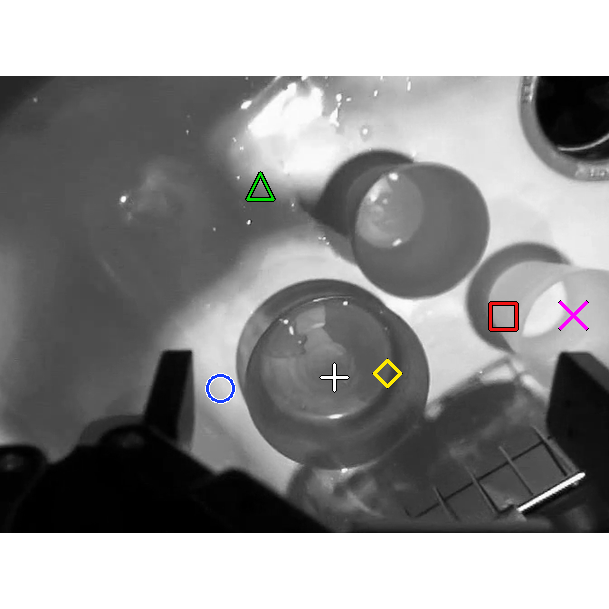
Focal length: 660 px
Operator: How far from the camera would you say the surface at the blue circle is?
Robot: 45.8cm
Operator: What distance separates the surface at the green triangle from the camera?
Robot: 43.6cm
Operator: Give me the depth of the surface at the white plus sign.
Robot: 47.2cm
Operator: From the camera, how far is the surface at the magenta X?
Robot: 45.2cm
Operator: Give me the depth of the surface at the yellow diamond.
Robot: 47.0cm
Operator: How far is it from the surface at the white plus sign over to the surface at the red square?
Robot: 12.0cm
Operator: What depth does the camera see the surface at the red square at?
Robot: 43.5cm
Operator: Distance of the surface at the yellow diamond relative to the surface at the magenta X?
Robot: 12.6cm
